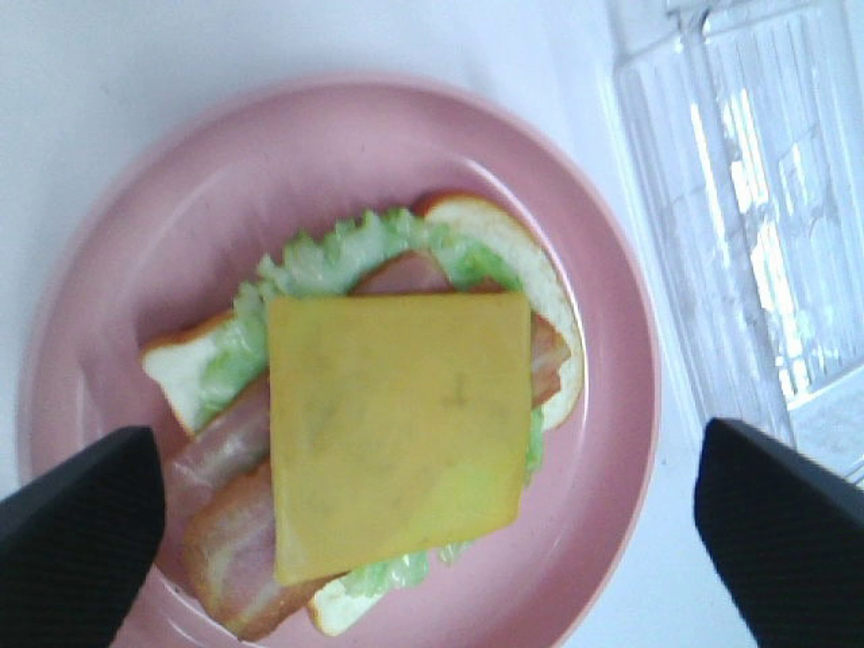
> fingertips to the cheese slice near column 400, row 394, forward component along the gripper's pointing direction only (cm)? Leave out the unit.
7.9
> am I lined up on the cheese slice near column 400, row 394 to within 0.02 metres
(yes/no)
No
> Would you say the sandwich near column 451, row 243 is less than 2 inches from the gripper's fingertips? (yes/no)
No
